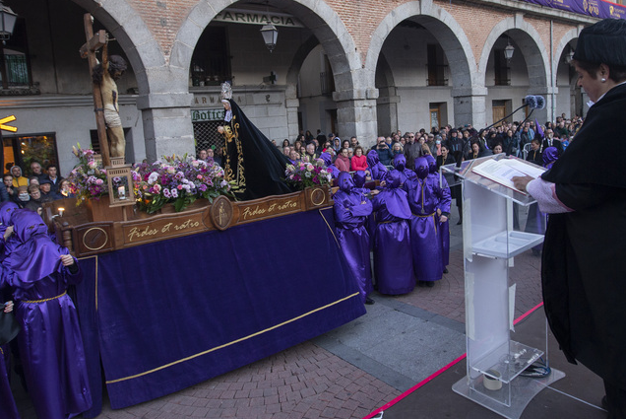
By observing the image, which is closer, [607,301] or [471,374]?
[607,301]

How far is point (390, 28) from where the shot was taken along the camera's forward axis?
41.7 ft

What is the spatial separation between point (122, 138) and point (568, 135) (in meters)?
16.0

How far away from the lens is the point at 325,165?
5.26 meters

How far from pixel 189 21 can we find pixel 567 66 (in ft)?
75.6

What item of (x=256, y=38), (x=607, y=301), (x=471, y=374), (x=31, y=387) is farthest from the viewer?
(x=256, y=38)

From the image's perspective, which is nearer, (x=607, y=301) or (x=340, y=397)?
(x=607, y=301)

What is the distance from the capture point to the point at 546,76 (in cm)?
1793

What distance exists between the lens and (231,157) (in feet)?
16.6

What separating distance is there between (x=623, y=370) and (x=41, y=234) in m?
4.08

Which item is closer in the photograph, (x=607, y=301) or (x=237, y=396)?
(x=607, y=301)

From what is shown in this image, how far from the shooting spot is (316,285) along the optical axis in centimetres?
470

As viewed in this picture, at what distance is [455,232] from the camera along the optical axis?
8747mm

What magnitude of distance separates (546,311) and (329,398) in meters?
1.92

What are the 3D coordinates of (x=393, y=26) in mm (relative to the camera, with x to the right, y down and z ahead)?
(2408, -5507, 12802)

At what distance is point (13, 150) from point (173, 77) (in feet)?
17.5

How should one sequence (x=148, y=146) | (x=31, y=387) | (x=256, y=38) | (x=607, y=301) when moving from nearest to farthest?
(x=607, y=301)
(x=31, y=387)
(x=148, y=146)
(x=256, y=38)

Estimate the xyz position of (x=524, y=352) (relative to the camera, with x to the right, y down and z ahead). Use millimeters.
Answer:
(1529, 1020, 3266)

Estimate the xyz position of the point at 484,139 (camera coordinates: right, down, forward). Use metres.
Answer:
(5.40, -2.21, 13.59)

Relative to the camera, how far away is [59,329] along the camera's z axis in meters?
3.70

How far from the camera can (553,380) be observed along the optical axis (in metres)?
3.10

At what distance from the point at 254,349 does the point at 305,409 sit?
2.75 feet

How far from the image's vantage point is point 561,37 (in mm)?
18263
